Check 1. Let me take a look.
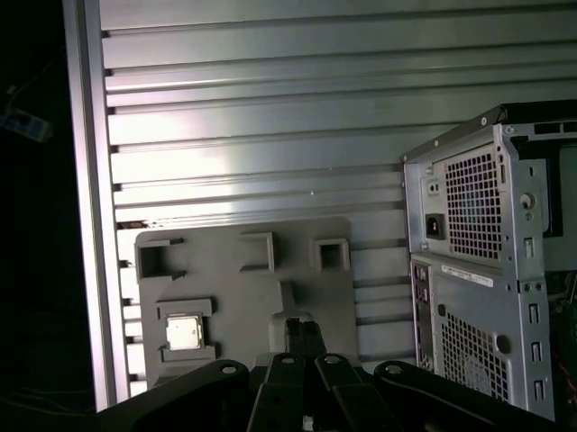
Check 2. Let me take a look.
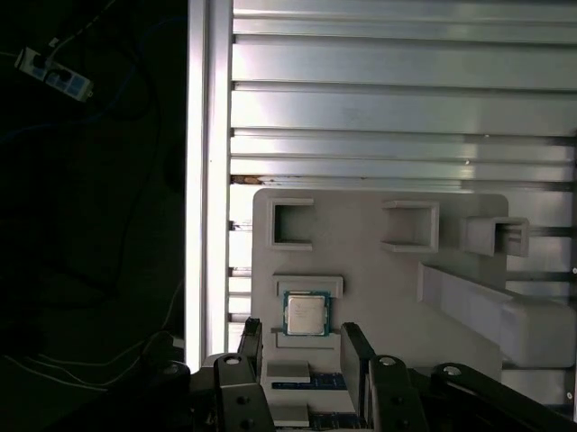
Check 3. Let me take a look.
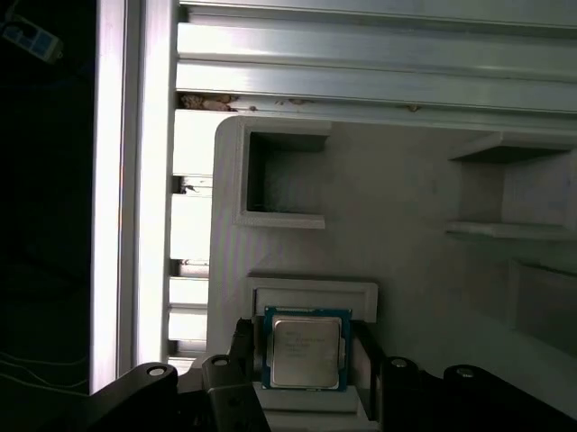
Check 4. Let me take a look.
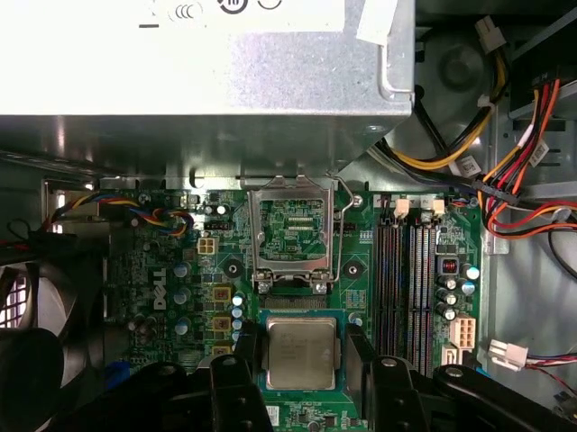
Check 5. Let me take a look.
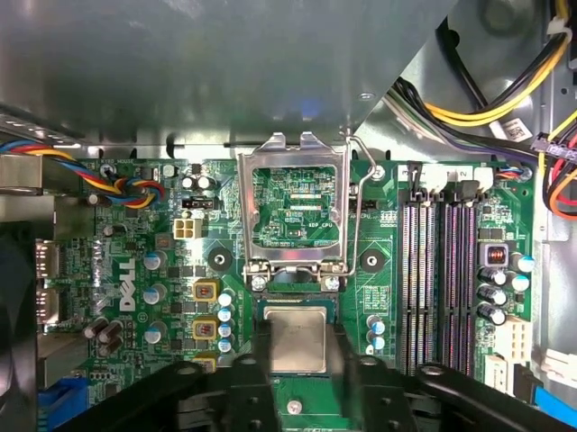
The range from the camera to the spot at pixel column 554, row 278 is 7.6 inches.
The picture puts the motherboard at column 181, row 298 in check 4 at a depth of 8.6 inches.
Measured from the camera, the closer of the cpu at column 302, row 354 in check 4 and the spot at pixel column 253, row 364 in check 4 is the spot at pixel column 253, row 364 in check 4.
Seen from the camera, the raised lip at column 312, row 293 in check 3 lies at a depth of 6.2 inches.
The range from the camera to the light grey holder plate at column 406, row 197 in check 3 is 6.5 inches.
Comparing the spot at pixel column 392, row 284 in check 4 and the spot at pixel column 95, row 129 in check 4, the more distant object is the spot at pixel column 392, row 284 in check 4.
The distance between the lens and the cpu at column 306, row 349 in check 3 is 6.0 inches.
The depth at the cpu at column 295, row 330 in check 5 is 6.7 inches.
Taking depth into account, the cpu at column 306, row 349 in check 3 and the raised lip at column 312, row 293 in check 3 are 0.9 inches apart.
